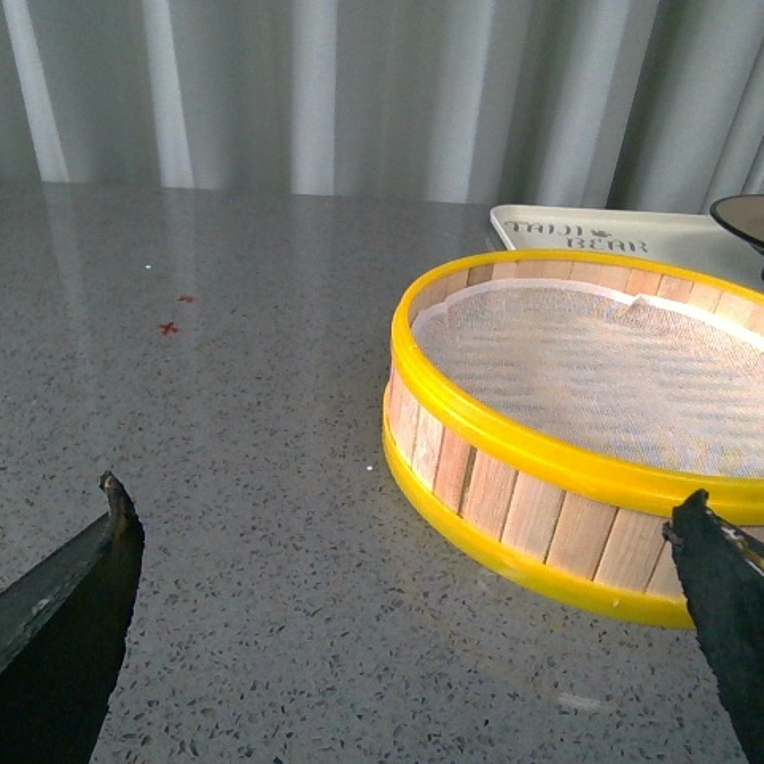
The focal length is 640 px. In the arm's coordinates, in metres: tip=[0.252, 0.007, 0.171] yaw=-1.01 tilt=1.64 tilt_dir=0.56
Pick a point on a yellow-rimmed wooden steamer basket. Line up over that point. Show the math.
Yellow-rimmed wooden steamer basket: at (565, 518)
Going straight down, the gripper lands: below the picture
Offset right in the picture: about 0.071 m
Offset up in the picture: about 0.098 m
Picture right, in the arm's axes = (cos(yaw), sin(yaw)) = (cos(-1.01), sin(-1.01)) = (0.532, -0.847)
Picture up, in the arm's axes = (-sin(yaw), cos(yaw)) = (0.847, 0.532)
Move = offset right * picture right + offset up * picture up = 0.071 * (0.532, -0.847) + 0.098 * (0.847, 0.532) = (0.121, -0.008) m
Goal = tip + move = (0.252, 0.007) + (0.121, -0.008) = (0.373, -0.001) m
Length of the move = sqrt(0.121^2 + (-0.008)^2) = 0.121 m
Already lined up (within 0.02 m)? 0.121 >= 0.02, so no
